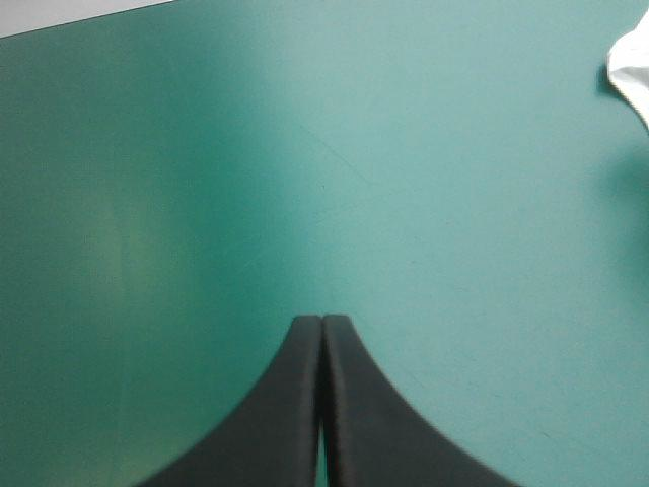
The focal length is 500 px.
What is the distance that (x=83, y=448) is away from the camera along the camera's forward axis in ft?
1.253

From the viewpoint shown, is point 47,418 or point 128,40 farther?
point 128,40

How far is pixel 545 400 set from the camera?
372 mm

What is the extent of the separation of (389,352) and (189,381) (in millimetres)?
160

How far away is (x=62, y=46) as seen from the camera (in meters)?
0.588

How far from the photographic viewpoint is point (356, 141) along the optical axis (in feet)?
1.618

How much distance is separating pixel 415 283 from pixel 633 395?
17.4cm

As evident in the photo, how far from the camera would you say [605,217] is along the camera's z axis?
43.5 centimetres

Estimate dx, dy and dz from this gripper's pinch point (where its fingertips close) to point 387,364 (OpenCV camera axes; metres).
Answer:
(0.051, 0.083, 0.272)

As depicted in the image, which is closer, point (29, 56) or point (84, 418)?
point (84, 418)

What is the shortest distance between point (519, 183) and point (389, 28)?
23.1cm

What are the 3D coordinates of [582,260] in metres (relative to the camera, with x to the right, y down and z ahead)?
(0.217, 0.035, 0.419)

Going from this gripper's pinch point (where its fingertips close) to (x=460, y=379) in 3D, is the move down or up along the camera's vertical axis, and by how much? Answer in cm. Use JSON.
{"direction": "down", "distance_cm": 9.1}

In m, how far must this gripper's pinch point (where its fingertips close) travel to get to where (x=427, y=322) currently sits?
0.302

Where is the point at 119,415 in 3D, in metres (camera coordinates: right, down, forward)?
(-0.155, 0.152, 0.391)

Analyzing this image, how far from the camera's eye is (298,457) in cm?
6.4

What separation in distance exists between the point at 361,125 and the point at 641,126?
0.261 metres

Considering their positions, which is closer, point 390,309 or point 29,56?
point 390,309

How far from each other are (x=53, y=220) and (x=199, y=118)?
6.74 inches

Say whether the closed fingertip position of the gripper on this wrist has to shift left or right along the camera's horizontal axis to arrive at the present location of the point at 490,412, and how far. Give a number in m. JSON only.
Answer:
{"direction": "right", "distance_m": 0.123}

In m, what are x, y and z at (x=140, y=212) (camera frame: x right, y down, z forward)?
(-0.170, -0.006, 0.475)

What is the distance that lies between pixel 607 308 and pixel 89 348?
1.373 feet

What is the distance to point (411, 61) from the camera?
0.535 meters

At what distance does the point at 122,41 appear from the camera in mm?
585

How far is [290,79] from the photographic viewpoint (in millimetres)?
537
